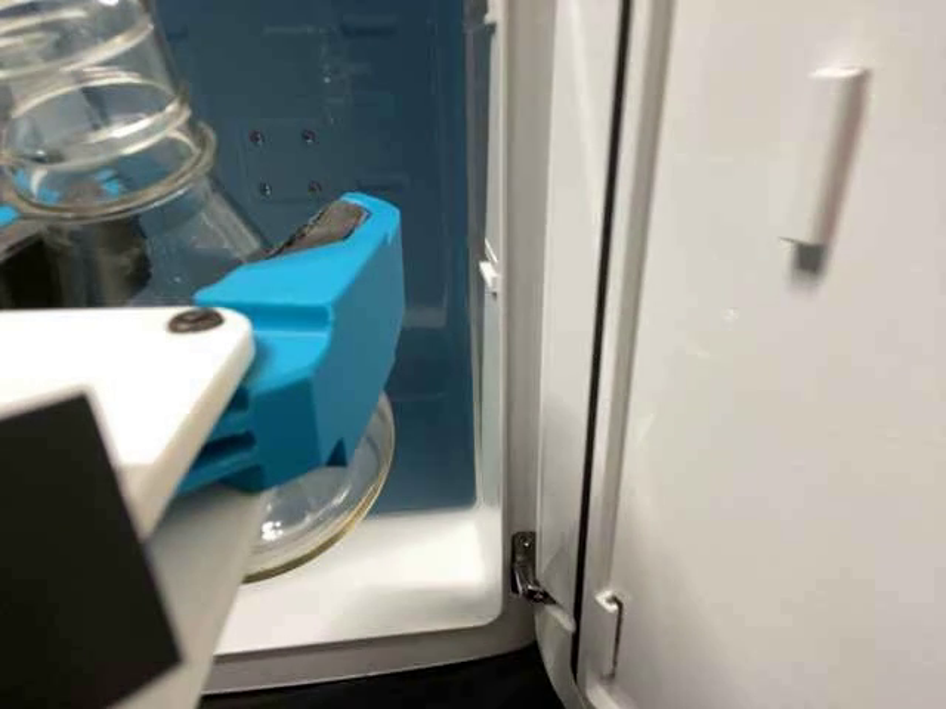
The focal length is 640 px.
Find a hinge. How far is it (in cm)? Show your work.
Position in the image: (526, 587)
Edge pixels: (516, 534), (534, 602)
Size in the image = √((534 − 516)² + (602 − 534)²) = 70 px
Actual size ≈ 2.9 cm
Depth = focal length × actual size / size in the image = 640 × 2.9 / 70 = 26.5 cm
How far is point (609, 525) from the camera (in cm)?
22.5
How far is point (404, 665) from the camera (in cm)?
30.3
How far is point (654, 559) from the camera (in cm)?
21.2
